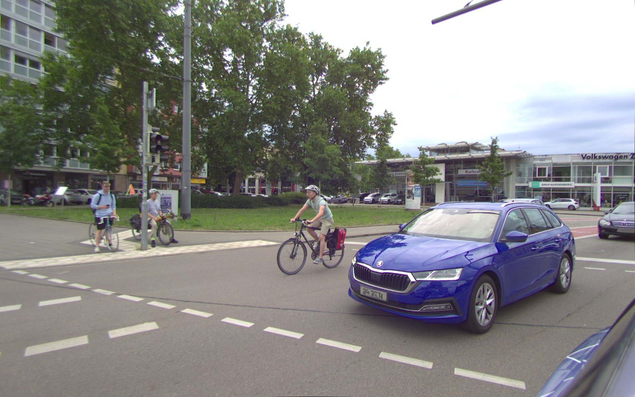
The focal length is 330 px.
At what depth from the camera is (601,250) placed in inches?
367

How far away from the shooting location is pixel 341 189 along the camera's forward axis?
3745cm

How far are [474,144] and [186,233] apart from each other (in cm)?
5665

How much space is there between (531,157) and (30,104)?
58.2 m

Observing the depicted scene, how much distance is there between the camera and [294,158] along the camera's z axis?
35.5 metres

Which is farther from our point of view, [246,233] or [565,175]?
[565,175]

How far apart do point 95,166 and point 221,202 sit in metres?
13.3

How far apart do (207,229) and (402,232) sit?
9488 millimetres

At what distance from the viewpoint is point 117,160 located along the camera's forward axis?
17.6 m

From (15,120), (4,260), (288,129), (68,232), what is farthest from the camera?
(288,129)

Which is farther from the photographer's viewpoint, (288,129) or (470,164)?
(470,164)

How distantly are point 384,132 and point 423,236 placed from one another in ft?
99.1

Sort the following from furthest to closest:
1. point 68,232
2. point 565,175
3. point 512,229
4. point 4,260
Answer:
1. point 565,175
2. point 68,232
3. point 4,260
4. point 512,229

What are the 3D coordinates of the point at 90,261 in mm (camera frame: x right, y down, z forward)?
(-5238, 1506, 7711)

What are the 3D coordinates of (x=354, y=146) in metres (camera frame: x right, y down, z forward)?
(4.19, -4.76, 33.47)

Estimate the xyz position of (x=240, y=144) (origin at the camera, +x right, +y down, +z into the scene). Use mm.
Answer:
(-5775, -3862, 26004)

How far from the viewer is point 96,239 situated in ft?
28.7

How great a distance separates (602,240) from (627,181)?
4270cm

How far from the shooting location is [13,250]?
843cm

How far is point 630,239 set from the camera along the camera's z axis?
1198cm

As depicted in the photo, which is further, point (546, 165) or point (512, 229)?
point (546, 165)

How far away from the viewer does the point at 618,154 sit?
4202cm

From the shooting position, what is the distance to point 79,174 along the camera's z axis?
123 feet
